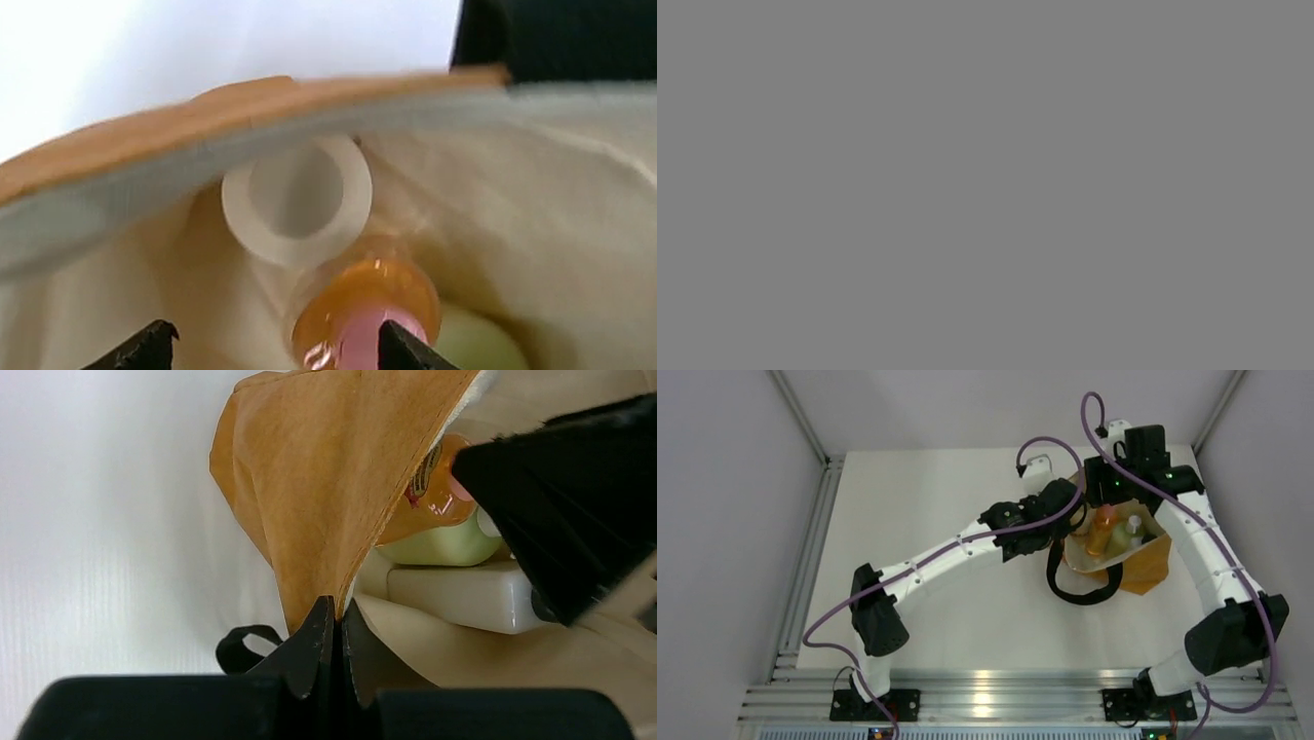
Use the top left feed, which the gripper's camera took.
lateral correction for the pink cap at (363, 332) (centimeters) ... 3.1 to the right
end effector advance needed to reach the pink cap at (363, 332) (centimeters) ... 2.2
